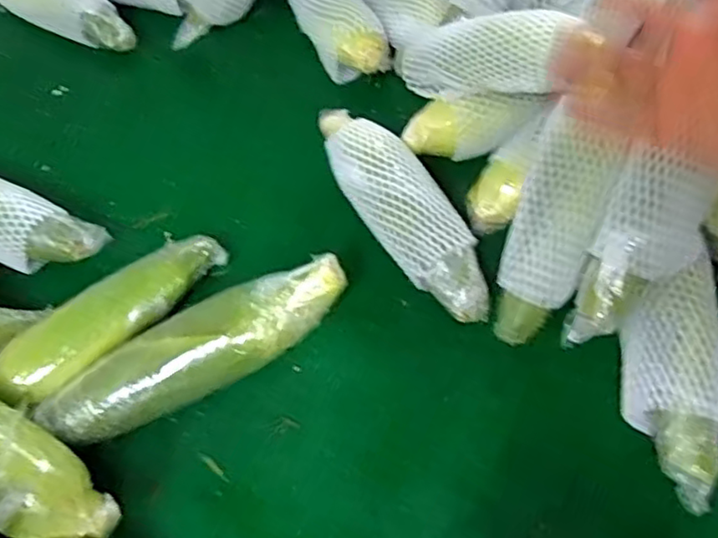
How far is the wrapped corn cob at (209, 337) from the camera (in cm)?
52.6
